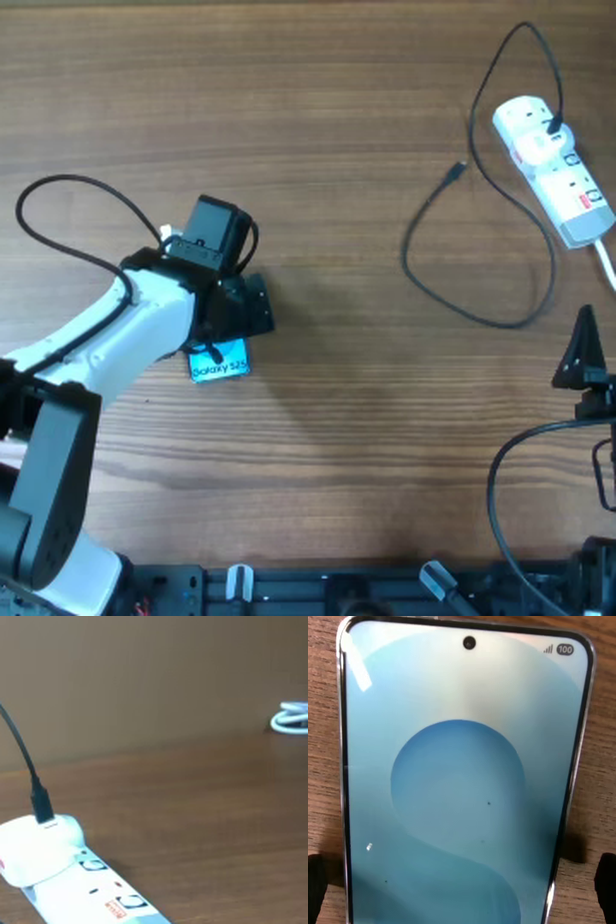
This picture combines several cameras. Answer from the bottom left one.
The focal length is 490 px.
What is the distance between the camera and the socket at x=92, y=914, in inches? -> 13.2
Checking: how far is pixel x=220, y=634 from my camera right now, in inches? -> 24.3
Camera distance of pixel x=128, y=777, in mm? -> 576
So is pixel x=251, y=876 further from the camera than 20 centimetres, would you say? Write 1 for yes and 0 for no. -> 1
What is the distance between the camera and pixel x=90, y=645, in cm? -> 58.3
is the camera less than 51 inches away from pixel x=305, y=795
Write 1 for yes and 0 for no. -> 1
